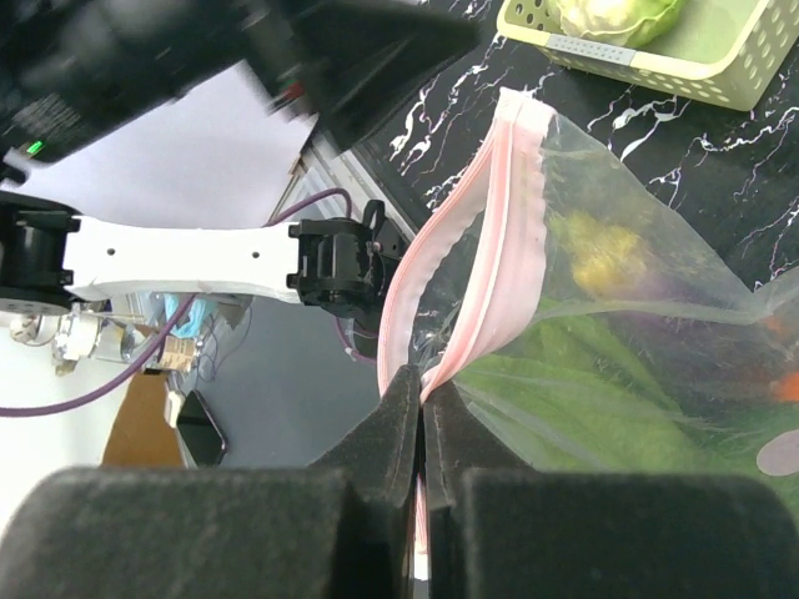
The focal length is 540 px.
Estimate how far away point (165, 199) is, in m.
0.74
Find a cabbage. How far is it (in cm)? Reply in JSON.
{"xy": [624, 24], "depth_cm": 37.7}
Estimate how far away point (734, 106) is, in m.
0.38
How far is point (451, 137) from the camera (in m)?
0.59
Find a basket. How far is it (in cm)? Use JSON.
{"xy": [709, 36], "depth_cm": 41.0}
